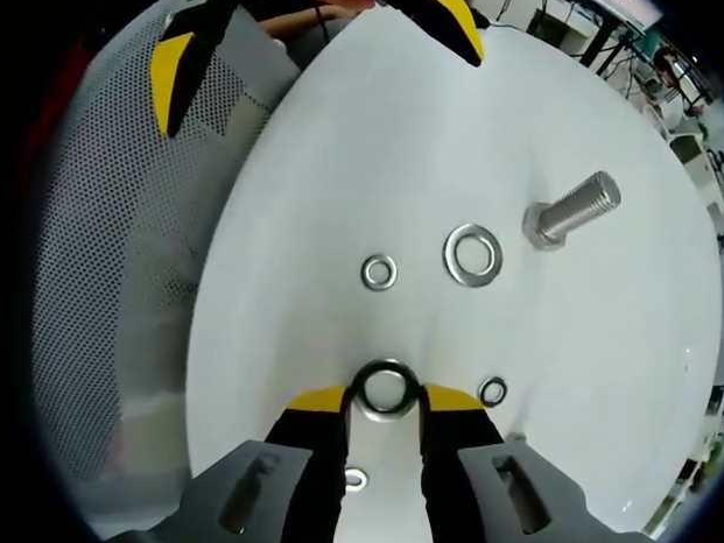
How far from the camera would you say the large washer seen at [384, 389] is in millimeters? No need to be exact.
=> 121 millimetres
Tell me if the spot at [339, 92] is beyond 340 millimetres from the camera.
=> no
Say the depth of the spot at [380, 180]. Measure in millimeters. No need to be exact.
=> 142 millimetres
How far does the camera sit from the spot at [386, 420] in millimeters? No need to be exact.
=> 118 millimetres
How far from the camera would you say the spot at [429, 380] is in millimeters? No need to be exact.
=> 120 millimetres
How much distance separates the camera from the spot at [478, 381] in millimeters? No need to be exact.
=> 118 millimetres
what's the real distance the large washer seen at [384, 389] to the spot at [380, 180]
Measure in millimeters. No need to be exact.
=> 120 millimetres
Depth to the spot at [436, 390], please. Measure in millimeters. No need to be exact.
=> 94 millimetres
